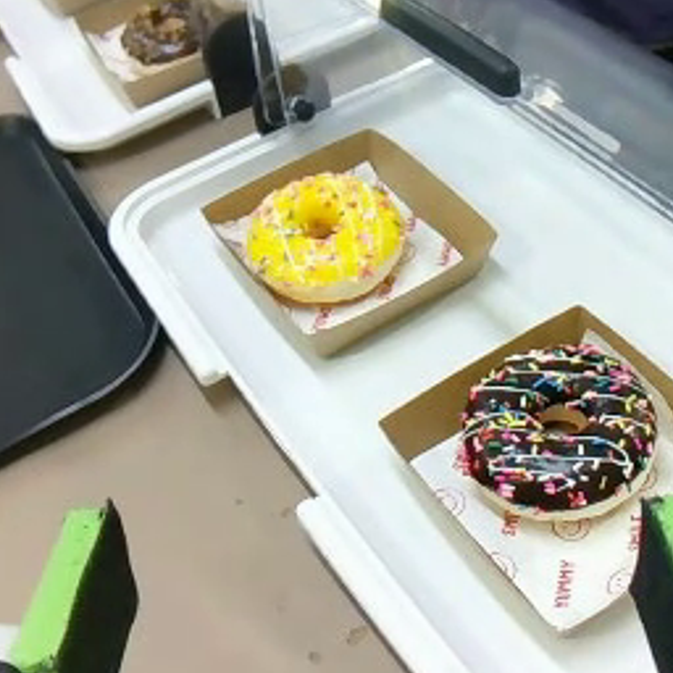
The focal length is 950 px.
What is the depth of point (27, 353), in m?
0.544
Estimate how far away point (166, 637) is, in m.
0.403
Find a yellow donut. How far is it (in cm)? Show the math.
Location: (327, 235)
Edges: (245, 239), (403, 239)
Size in pixels = 403 - 245 = 158 px
True size ≈ 9.4 cm
Distance = focal length * true size / size in pixels = 950 * 9.4 / 158 = 56.5 cm
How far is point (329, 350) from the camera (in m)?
0.518
